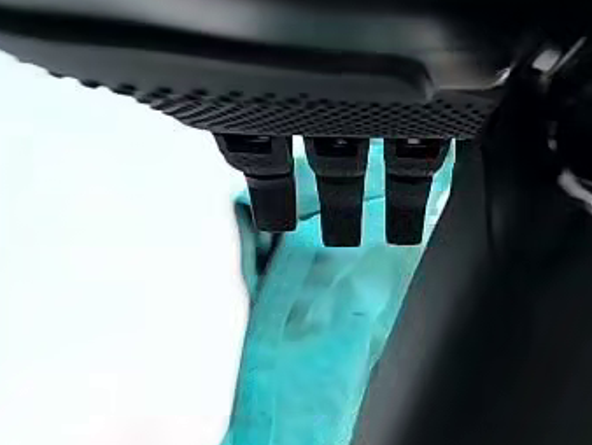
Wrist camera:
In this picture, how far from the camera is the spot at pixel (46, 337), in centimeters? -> about 25.7 cm
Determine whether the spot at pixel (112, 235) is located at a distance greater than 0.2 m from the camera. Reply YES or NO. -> YES
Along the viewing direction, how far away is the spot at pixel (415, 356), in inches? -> about 2.7 in
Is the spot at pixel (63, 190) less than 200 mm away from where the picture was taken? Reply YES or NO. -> NO
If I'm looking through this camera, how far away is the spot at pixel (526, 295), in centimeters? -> about 5.7 cm
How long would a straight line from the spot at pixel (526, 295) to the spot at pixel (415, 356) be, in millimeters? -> about 19 mm
